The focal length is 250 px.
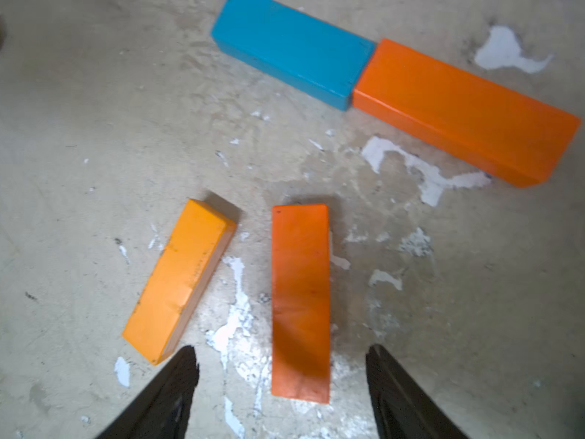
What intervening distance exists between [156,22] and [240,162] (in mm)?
115

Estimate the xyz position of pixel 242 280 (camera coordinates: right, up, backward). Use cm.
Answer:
(-3.0, -3.3, -14.3)

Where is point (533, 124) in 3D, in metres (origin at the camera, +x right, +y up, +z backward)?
(0.101, 0.037, -0.109)

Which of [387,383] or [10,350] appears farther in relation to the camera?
[10,350]

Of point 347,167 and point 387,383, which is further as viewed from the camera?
point 347,167

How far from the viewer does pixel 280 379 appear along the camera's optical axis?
0.12 m

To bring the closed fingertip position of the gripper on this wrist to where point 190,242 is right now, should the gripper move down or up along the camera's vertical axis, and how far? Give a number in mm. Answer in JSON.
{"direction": "up", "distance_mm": 38}

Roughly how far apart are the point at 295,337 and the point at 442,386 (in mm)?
74

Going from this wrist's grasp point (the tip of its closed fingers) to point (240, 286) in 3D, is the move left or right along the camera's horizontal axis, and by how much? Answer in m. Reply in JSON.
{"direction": "left", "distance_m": 0.026}

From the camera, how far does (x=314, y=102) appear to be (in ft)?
0.47

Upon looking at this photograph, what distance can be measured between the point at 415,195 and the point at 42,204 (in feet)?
0.83

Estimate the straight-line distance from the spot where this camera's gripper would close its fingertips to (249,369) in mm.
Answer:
57

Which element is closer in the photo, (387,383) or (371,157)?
(387,383)

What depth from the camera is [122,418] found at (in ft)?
0.20

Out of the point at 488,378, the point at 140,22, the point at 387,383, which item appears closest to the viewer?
the point at 387,383

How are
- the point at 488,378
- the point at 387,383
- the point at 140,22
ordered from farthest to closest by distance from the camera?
the point at 140,22 → the point at 488,378 → the point at 387,383

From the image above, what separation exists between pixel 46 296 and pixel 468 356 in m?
0.27

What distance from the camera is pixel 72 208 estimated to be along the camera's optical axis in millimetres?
169

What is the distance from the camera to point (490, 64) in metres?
0.13

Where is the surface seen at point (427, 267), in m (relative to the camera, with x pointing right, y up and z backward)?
(0.067, -0.022, -0.127)

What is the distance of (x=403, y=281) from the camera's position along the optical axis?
0.13 meters

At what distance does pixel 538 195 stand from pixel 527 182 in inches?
0.57

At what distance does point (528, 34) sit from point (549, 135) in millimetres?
55

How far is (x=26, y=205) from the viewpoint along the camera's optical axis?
0.18 metres

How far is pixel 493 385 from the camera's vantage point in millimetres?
120

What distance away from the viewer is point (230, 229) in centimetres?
13.9

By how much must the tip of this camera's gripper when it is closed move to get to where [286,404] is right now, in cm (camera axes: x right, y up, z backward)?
(0.1, -4.4, -4.0)
